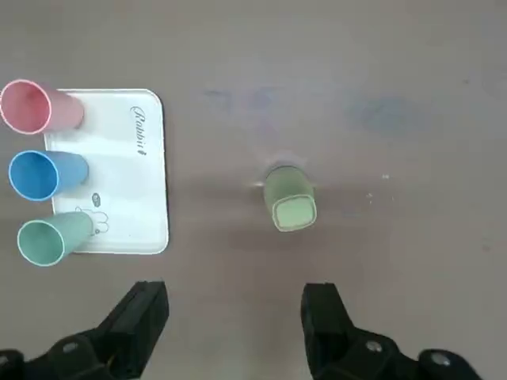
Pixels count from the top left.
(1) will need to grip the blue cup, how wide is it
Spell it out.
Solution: eight centimetres
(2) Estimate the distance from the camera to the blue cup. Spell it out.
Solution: fifty-one centimetres
